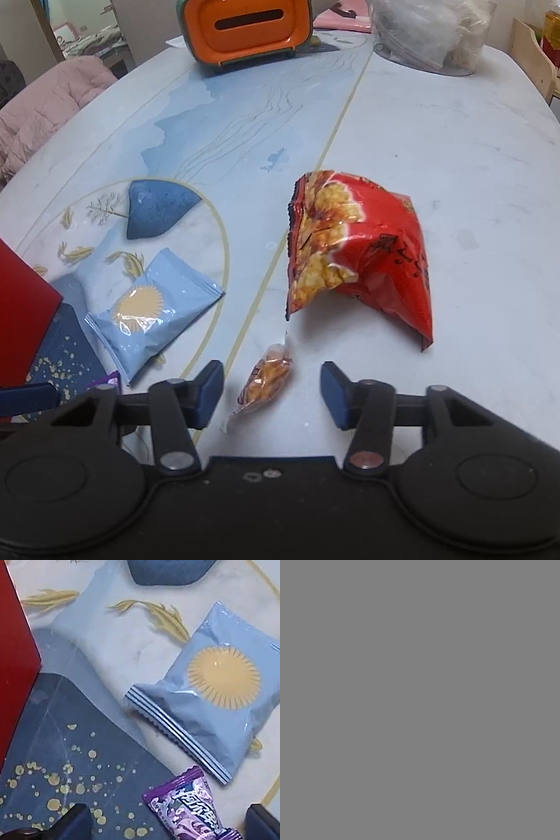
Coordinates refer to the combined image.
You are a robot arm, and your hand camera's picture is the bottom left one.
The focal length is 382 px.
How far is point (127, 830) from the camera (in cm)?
16.5
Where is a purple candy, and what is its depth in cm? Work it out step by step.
Position in the image: (192, 815)
Edges: (167, 831), (213, 804)
Size in pixels = sqrt((213 - 167)^2 + (831 - 804)^2) = 53 px
Real size: about 2.3 cm
Depth = focal length * real size / size in pixels = 382 * 2.3 / 53 = 16.6 cm
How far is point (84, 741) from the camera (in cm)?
17.9
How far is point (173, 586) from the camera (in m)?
0.219
